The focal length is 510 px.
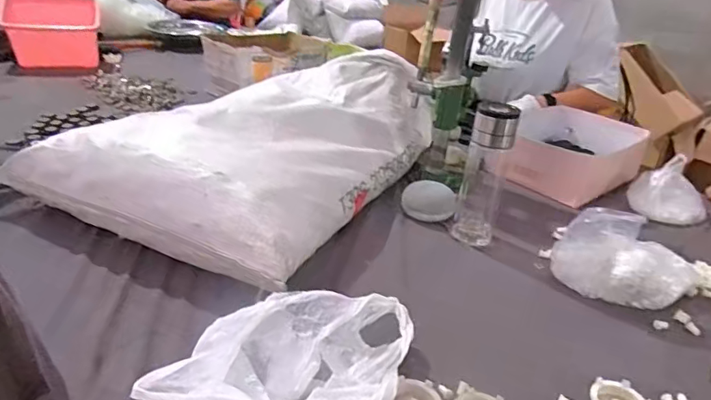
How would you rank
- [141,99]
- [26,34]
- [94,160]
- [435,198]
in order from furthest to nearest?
[26,34], [141,99], [435,198], [94,160]

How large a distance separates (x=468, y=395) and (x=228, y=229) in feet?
1.107

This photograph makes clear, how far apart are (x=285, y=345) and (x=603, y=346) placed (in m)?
0.396

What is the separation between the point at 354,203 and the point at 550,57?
30.92 inches

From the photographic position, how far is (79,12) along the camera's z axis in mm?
1480

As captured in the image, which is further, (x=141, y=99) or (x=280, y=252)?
(x=141, y=99)

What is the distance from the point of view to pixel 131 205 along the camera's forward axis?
2.299ft

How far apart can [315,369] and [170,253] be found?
30.1 centimetres

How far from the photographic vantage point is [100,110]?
1.217 metres

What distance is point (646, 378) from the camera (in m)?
0.583

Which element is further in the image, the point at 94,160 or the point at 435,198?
the point at 435,198

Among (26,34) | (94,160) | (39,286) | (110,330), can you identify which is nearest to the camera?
(110,330)

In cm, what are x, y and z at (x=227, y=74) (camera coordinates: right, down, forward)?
(-33.0, -32.3, 131.9)

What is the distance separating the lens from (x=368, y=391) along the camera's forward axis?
1.547 feet

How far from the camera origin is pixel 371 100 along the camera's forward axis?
0.990 m

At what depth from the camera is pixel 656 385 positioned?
57.5cm

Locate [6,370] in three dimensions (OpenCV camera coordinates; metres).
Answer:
(-0.827, 0.405, 1.204)

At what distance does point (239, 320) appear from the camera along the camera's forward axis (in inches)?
19.77

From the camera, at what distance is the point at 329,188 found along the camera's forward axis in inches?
29.11

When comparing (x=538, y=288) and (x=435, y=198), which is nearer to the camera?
(x=538, y=288)

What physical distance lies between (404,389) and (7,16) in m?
1.473

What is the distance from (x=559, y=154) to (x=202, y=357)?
79.6 centimetres

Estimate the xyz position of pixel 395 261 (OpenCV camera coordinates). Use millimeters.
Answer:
(62, 94, 778)
